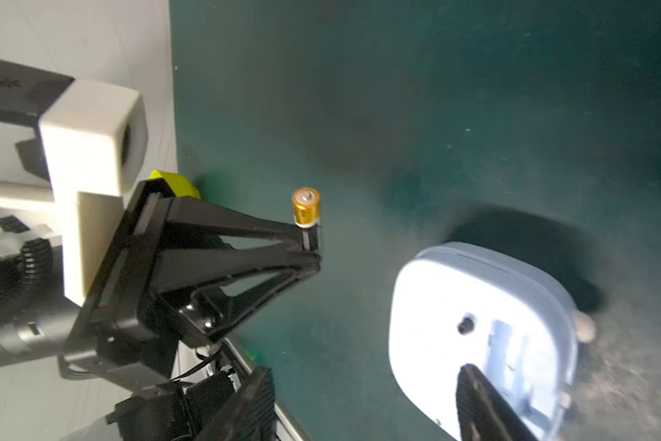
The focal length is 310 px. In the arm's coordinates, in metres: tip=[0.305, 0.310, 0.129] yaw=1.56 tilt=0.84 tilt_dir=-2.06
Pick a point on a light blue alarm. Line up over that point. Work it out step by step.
Light blue alarm: at (478, 321)
Going straight down, the gripper lands at: (476, 306)
Offset right in the image ≈ 0.001 m
Offset up in the image ≈ -0.007 m
Image right, in the arm's axes = (cos(yaw), sin(yaw)) = (cos(1.56), sin(1.56)) = (0.011, 1.000)
Image up, in the arm's axes = (-sin(yaw), cos(yaw)) = (-1.000, 0.011)
Move = offset right × image right + offset up × image up = 0.001 × (0.011, 1.000) + (-0.007) × (-1.000, 0.011) = (0.007, 0.001) m
New position = tip + move = (0.305, 0.310) + (0.007, 0.001) = (0.312, 0.311) m
Distance to move = √(0.007² + 0.001²) = 0.007 m
Lined up before moving (within 0.02 m)? 0.007 < 0.02, so yes
